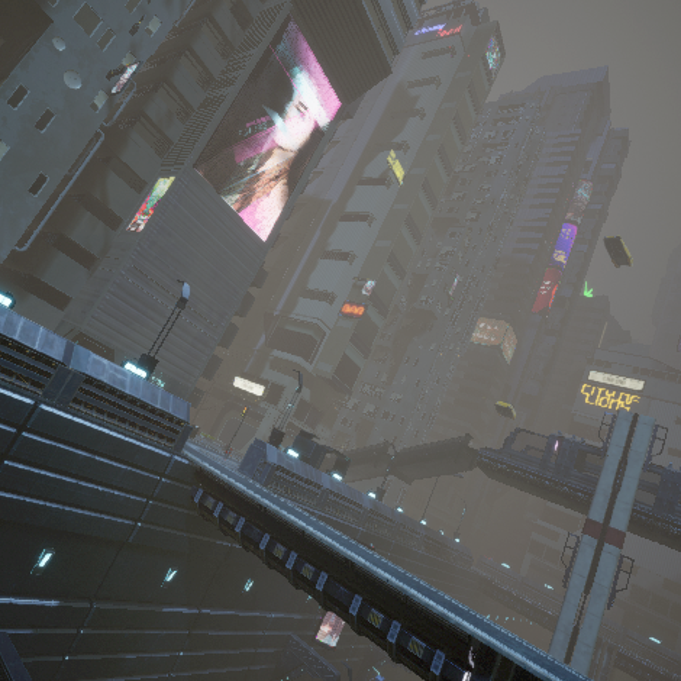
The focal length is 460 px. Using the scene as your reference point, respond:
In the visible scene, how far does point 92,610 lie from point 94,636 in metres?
1.16

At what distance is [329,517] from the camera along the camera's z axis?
94.5ft

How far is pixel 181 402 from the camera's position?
1938cm

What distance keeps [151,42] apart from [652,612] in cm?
10291

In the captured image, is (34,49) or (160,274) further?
(160,274)

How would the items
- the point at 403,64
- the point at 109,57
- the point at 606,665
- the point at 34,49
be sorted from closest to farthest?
the point at 34,49, the point at 109,57, the point at 606,665, the point at 403,64

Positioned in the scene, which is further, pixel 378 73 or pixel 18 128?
pixel 378 73

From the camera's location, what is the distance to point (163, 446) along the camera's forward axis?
18.4m

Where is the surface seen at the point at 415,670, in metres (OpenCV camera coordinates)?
(2.00, 9.13, 13.36)

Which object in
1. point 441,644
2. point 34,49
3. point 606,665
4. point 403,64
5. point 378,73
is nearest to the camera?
point 441,644

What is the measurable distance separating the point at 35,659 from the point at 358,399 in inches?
2299

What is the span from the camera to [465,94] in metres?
68.2

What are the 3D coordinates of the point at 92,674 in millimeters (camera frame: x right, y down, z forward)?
(-9627, 12889, 17302)

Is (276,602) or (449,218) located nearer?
(276,602)

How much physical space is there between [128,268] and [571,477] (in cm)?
3388

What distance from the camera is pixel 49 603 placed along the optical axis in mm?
15404

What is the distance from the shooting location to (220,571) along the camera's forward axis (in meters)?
22.3

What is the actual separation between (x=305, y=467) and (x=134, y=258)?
52.8 feet

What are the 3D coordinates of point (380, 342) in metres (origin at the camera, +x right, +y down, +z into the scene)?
(6.06, 0.27, 75.18)

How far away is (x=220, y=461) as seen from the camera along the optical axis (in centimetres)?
2558

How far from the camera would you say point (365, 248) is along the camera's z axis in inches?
2380

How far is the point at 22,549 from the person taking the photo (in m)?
14.5

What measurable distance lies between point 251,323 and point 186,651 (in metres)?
43.1
